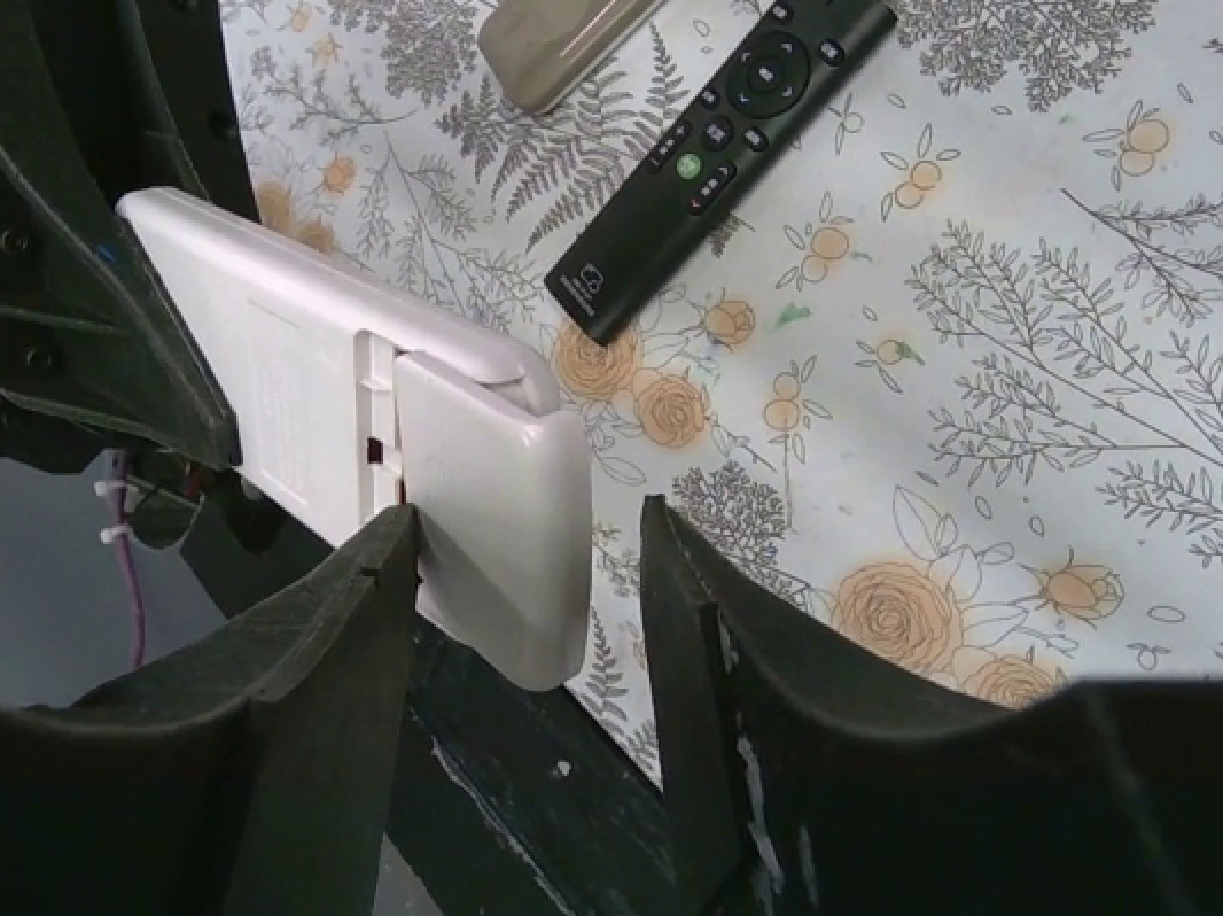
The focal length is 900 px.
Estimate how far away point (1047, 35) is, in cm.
27.4
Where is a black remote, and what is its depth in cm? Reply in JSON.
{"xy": [824, 26], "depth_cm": 29.9}
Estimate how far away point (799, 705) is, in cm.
6.8
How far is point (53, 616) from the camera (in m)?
0.581
